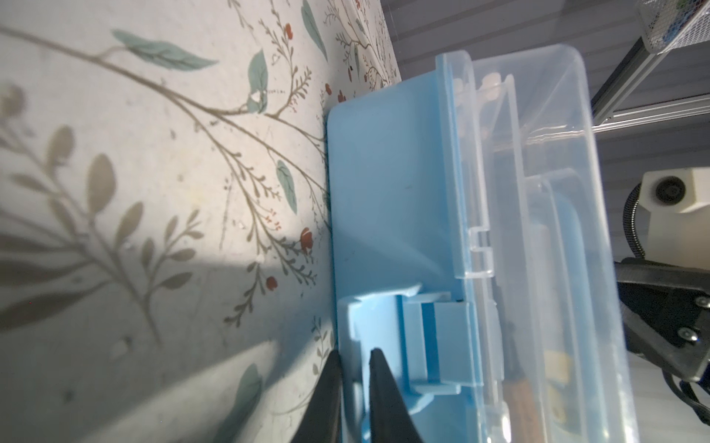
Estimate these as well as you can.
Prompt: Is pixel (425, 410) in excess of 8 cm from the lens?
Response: Yes.

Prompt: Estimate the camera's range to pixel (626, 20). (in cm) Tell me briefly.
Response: Pixel (626, 20) lies at roughly 42.7 cm from the camera.

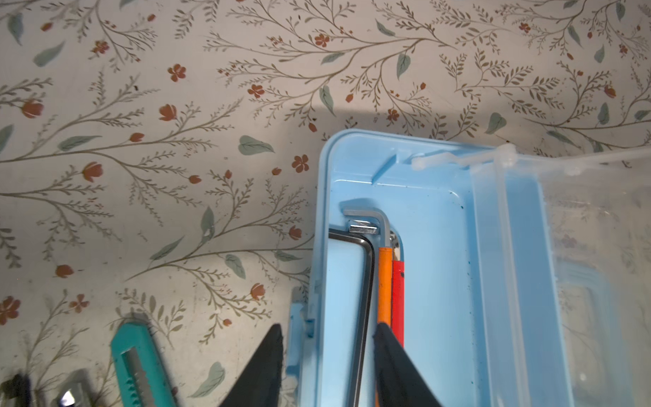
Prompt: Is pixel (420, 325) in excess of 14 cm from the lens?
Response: Yes.

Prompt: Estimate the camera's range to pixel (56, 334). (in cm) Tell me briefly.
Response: Pixel (56, 334) lies at roughly 17.4 cm from the camera.

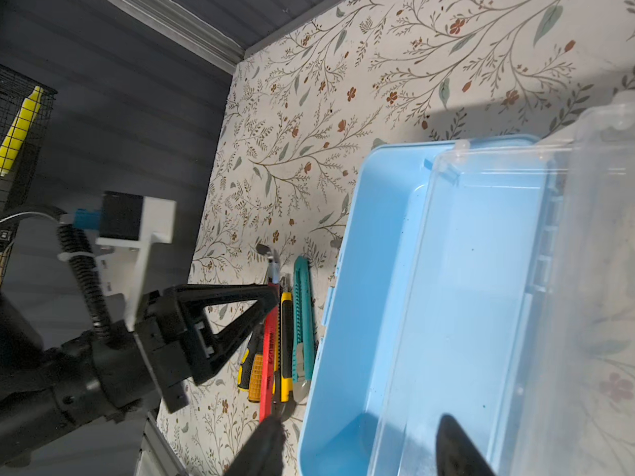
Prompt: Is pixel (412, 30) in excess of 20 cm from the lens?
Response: Yes.

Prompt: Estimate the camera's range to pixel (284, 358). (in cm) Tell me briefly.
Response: Pixel (284, 358) lies at roughly 41.9 cm from the camera.

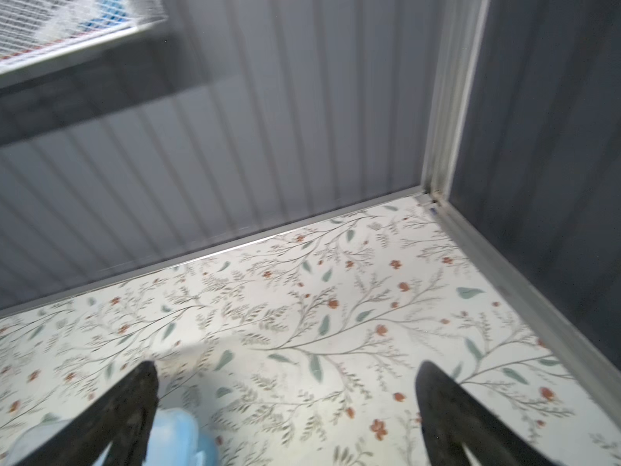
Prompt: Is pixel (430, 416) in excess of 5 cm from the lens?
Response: Yes.

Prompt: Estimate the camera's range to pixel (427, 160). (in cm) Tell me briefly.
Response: Pixel (427, 160) lies at roughly 53.7 cm from the camera.

